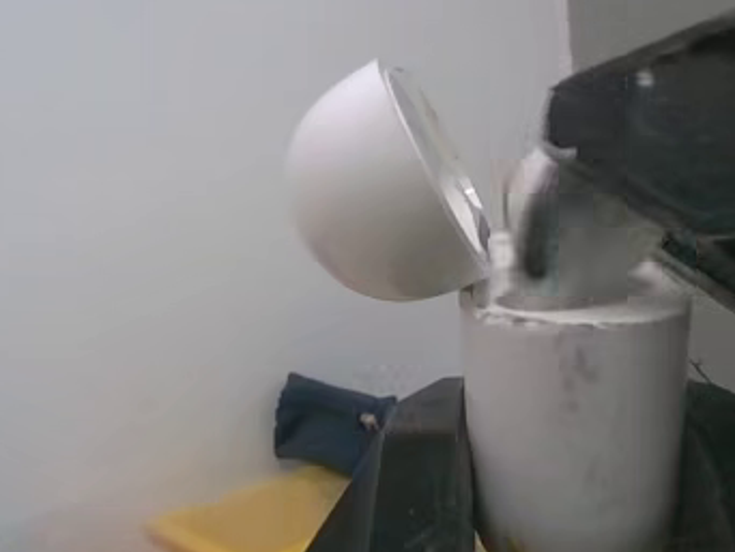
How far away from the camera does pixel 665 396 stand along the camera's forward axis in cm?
7.0

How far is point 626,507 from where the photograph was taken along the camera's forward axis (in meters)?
0.070

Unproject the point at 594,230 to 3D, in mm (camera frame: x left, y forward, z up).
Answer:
(-19, 69, 4)

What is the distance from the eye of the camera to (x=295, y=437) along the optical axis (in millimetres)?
661

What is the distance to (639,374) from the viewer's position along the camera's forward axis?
0.068 m

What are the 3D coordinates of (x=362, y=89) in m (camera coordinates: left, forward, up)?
(0.000, 0.075, 0.016)

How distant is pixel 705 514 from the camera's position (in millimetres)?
66

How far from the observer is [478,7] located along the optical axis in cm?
79.7

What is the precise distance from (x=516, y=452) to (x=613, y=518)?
0.40 inches

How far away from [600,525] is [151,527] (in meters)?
0.492

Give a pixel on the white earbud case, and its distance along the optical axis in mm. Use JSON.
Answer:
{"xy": [577, 439], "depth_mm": 69}

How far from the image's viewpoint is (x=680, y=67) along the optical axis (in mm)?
60

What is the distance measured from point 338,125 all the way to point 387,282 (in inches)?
0.57

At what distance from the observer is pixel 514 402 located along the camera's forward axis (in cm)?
7.1
